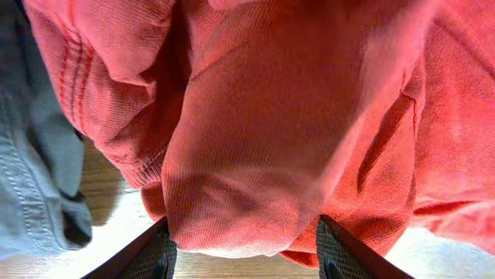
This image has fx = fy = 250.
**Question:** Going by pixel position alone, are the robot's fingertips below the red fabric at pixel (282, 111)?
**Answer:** yes

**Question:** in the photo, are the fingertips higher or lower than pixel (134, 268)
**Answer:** higher

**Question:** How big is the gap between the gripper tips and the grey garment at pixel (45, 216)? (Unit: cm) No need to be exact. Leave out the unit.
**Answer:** 12

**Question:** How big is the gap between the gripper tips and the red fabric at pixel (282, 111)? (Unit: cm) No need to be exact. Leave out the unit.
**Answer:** 5

